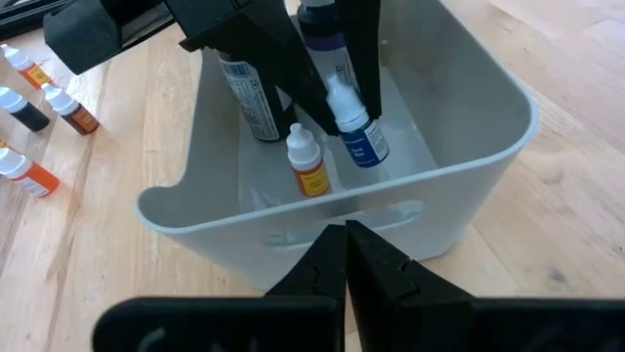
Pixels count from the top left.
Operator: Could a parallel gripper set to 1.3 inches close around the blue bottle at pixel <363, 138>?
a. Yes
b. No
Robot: a
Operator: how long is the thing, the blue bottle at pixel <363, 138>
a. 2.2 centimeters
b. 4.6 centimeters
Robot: b
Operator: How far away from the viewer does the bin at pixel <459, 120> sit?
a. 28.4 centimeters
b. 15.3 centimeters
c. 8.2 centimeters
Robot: b
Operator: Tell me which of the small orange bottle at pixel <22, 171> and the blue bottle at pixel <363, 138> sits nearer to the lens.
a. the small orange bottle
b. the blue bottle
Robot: b
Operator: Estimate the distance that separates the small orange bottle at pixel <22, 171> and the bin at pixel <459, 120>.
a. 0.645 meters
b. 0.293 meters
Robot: b
